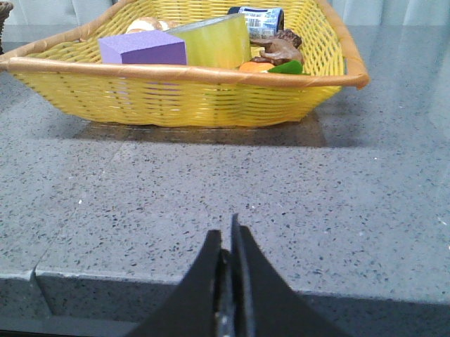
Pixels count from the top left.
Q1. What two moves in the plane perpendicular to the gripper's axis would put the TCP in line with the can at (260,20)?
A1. The in-plane displacement from the gripper axis to the can at (260,20) amounts to 0.047 meters right and 0.084 meters up.

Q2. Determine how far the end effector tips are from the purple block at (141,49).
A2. Around 0.227 meters to the purple block at (141,49).

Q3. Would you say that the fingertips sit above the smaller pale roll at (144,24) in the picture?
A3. No.

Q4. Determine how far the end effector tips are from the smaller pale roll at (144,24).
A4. Around 0.398 meters to the smaller pale roll at (144,24).

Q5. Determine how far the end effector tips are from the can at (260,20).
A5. Around 0.444 meters to the can at (260,20).

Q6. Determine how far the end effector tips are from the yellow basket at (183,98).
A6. Around 0.184 meters to the yellow basket at (183,98).

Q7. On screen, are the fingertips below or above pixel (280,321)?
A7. The fingertips appear above pixel (280,321) in the frame.

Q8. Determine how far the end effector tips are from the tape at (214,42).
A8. Around 0.293 meters to the tape at (214,42).

